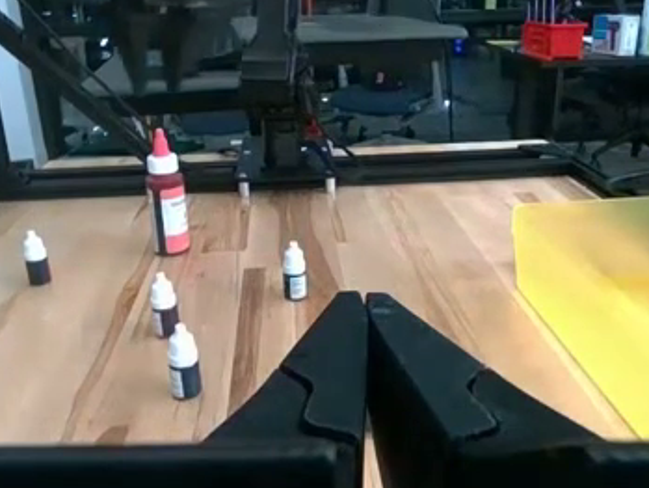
[INFO] depth of the point at (434,224): 605 mm
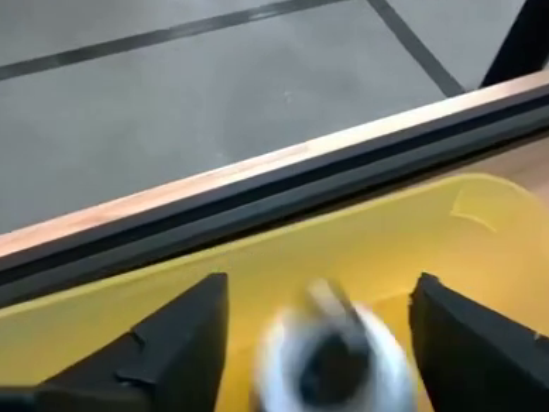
[INFO] depth of the point at (339,37): 1655 mm
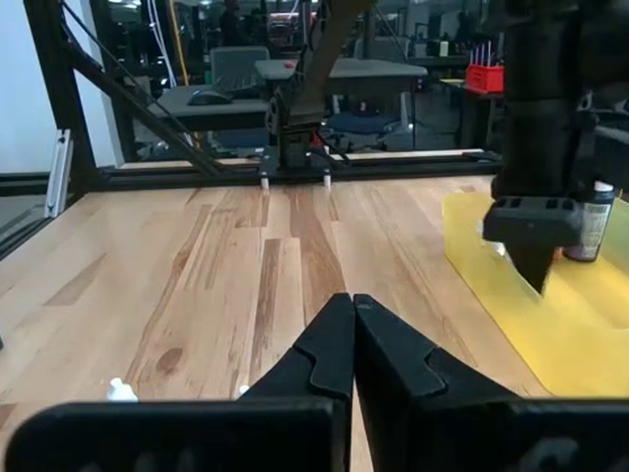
[INFO] depth of the point at (477,114): 2441 mm
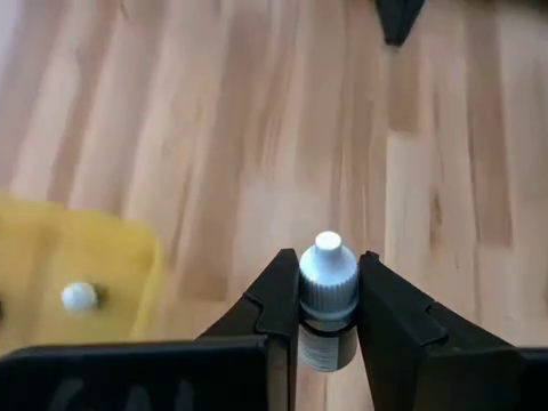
[INFO] depth of the point at (9,209): 303 mm
